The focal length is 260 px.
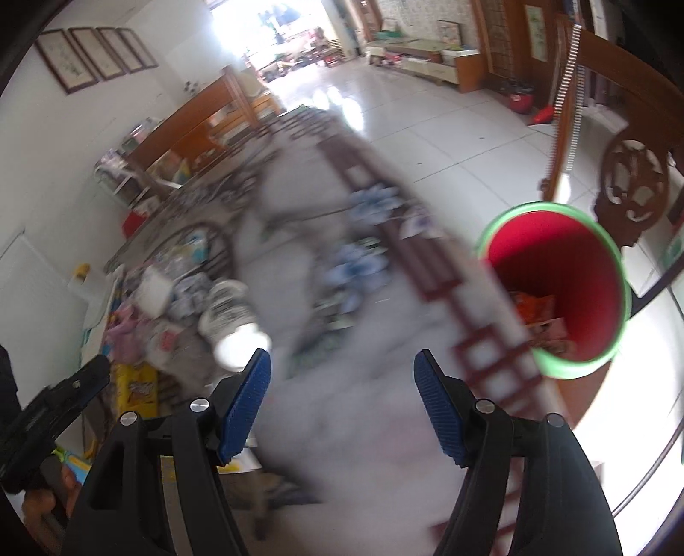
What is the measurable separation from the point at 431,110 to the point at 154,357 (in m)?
2.257

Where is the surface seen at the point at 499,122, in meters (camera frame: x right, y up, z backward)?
(1.132, 1.191, -1.356)

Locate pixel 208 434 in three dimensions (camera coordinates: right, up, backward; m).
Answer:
(-0.040, -0.044, -0.063)

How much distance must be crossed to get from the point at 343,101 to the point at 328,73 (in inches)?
66.66

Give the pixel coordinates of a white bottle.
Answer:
(230, 316)

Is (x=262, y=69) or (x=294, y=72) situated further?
(x=294, y=72)

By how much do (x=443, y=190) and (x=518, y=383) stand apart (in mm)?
1293

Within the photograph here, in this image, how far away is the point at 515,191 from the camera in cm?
108.0

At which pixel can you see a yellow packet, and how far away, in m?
(136, 388), 0.252 m

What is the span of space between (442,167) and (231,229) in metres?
1.342

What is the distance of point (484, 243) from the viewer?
299 millimetres

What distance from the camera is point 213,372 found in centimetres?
26.4

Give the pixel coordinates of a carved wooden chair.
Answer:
(633, 187)

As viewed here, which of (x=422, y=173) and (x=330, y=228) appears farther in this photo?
(x=422, y=173)

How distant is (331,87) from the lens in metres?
2.646

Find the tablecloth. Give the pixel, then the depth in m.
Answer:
[364,427], 0.186 m

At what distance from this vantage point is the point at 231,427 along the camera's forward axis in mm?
69

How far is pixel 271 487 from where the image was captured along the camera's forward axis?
0.596 ft

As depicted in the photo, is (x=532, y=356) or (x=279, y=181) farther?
(x=279, y=181)

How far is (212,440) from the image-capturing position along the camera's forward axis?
0.201 feet

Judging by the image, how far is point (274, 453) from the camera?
19.8 centimetres
